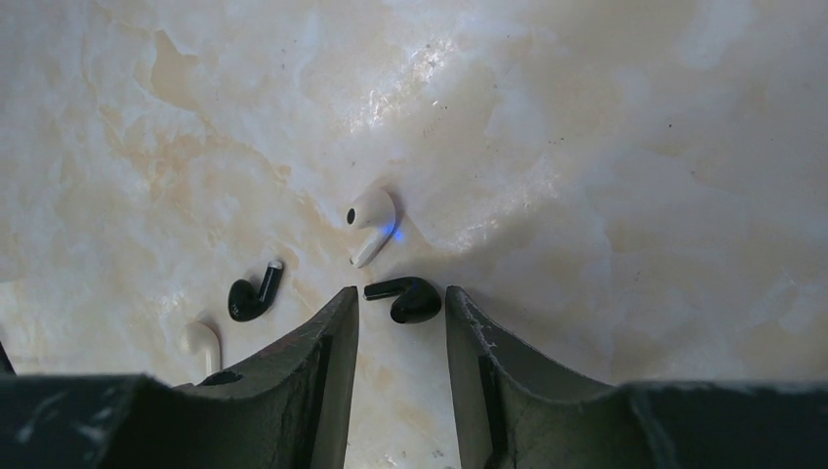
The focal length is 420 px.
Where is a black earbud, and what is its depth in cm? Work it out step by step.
Position in the image: (418, 305)
Opposite edges: (399, 279), (408, 323)
Size in pixels = sqrt((408 - 399)^2 + (323 - 279)^2) = 45 px
Actual size ≈ 1.6 cm
Depth = focal length * actual size / size in pixels = 420 * 1.6 / 45 = 14.9 cm
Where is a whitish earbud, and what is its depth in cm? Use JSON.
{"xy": [372, 212], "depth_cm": 14.7}
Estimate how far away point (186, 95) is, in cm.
19.4
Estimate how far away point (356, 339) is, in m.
0.135
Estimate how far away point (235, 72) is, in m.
0.181
